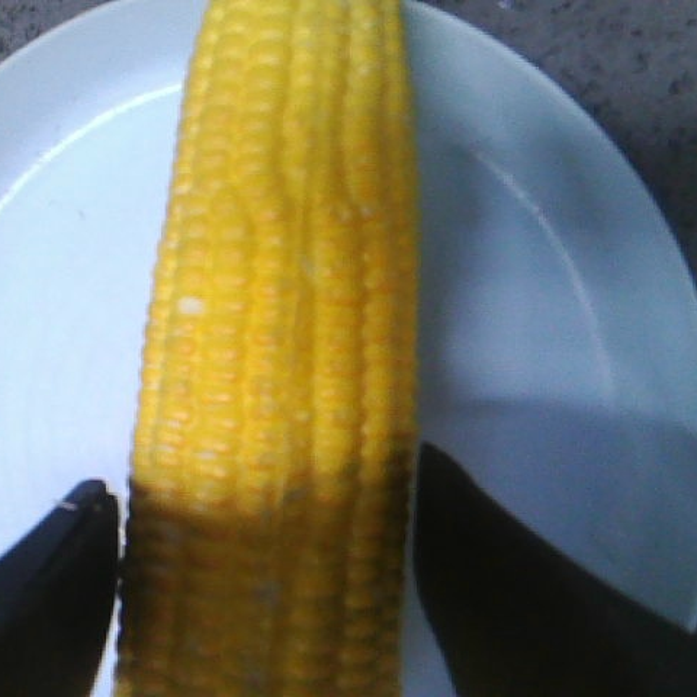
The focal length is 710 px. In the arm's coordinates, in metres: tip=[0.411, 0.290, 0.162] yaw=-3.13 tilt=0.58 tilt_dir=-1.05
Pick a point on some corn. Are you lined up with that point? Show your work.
Corn: pixel (275, 436)
Where the gripper would land: (273, 527)
Gap right in the image ~ 0.006 m
Gap up in the image ~ 0.015 m
Image right, in the arm's axes = (cos(yaw), sin(yaw)) = (cos(-3.13), sin(-3.13)) = (-1.000, -0.012)
Image up, in the arm's axes = (-sin(yaw), cos(yaw)) = (0.012, -1.000)
Move = gap right * image right + gap up * image up = 0.006 * (-1.000, -0.012) + 0.015 * (0.012, -1.000) = (-0.006, -0.015) m
Target = tip + move = (0.411, 0.290) + (-0.006, -0.015) = (0.405, 0.275) m
Distance to move = sqrt((-0.006)**2 + (-0.015)**2) = 0.016 m
Lined up (within 0.02 m)? 0.016 < 0.02, so yes
